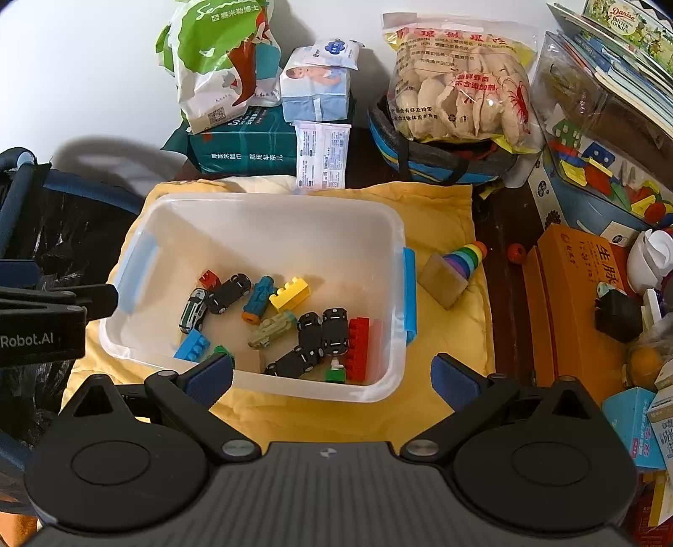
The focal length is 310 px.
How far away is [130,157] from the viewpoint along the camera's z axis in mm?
781

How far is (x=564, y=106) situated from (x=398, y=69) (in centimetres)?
27.4

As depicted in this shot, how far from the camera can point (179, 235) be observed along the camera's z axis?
1.141 ft

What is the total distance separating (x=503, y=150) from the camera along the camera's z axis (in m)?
0.414

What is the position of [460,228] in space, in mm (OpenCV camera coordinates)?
(198, -82, 454)

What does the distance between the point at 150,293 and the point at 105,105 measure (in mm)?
715

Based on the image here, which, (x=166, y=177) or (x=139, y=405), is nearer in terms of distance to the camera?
(x=139, y=405)

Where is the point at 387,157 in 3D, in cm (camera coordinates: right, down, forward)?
(8.8, -20.0, 47.7)

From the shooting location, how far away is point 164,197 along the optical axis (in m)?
0.311

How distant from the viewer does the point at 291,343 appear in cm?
37.5

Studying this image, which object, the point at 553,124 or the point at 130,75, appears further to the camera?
the point at 130,75

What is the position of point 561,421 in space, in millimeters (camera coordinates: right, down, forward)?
(54, 33, 54)

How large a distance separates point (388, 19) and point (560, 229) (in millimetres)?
453

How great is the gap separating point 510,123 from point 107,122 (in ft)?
3.222

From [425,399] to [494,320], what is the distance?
16.4cm

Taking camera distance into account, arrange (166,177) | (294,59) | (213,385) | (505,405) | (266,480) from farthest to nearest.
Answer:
(166,177) > (294,59) > (213,385) > (505,405) > (266,480)

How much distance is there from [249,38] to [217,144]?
197 mm

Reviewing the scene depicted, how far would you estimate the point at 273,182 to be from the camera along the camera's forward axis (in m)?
0.488

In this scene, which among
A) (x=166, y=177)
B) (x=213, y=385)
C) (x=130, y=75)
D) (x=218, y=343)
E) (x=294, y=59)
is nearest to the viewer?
(x=213, y=385)

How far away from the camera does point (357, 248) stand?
355 millimetres

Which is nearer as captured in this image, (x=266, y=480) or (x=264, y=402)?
(x=266, y=480)

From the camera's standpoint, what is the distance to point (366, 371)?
341mm

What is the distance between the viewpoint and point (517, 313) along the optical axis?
0.411m
